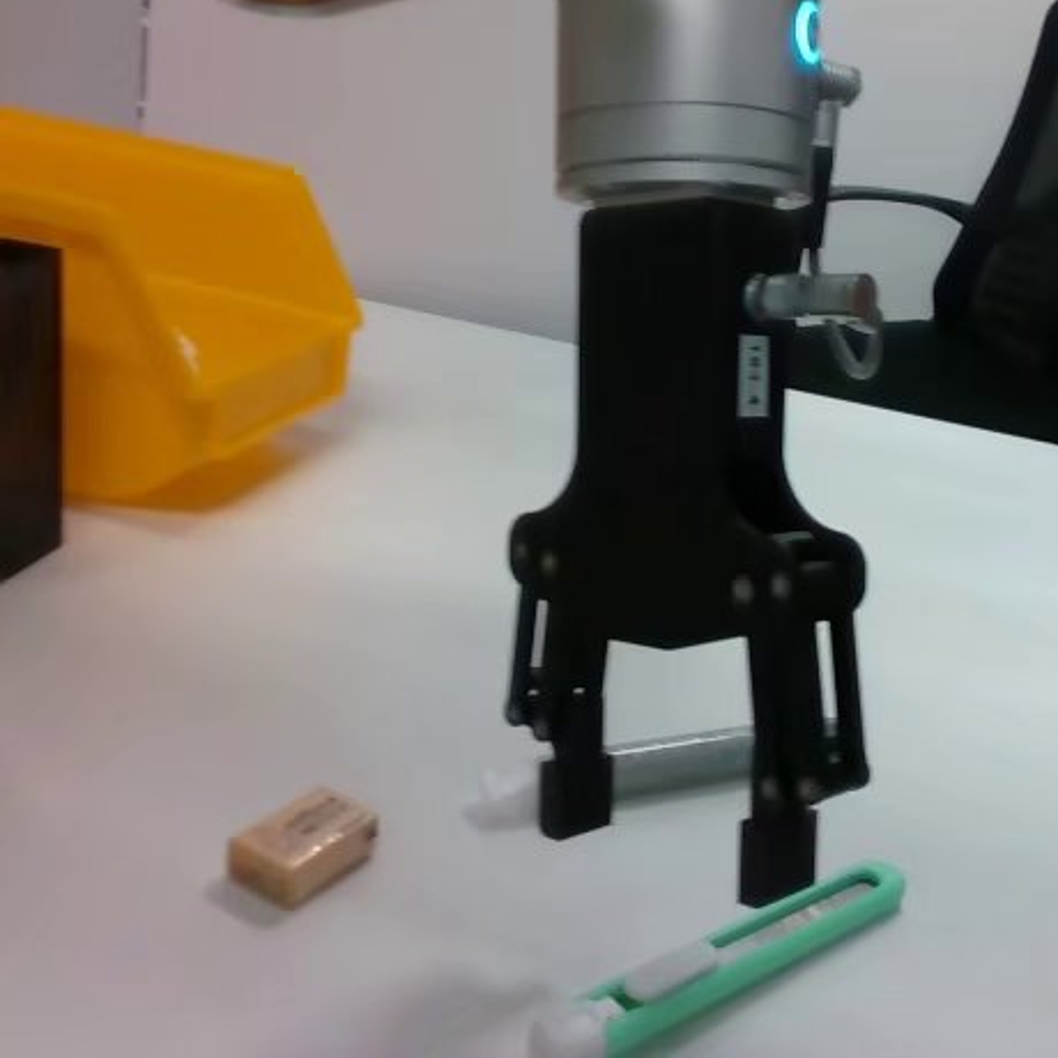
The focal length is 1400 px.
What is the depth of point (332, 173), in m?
0.890
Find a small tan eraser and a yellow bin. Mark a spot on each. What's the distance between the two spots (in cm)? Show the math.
Small tan eraser: at (318, 838), depth ≈ 35.4 cm
Yellow bin: at (212, 320), depth ≈ 63.4 cm
Offset across the image ≈ 21.1 cm
Depth offset = 63.4 - 35.4 = 28.0 cm
Straight-line distance = sqrt(offset across the image^2 + depth offset^2) = sqrt(21.1^2 + 28.0^2) = 35.1 cm
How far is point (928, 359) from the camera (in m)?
2.222
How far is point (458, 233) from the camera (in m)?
0.901
